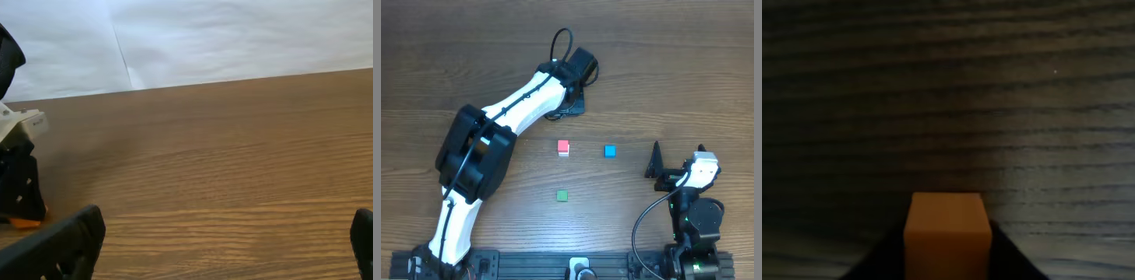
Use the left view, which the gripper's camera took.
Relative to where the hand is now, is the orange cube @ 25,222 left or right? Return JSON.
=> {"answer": "left"}
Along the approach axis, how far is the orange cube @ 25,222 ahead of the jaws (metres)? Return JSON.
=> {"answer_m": 0.142}
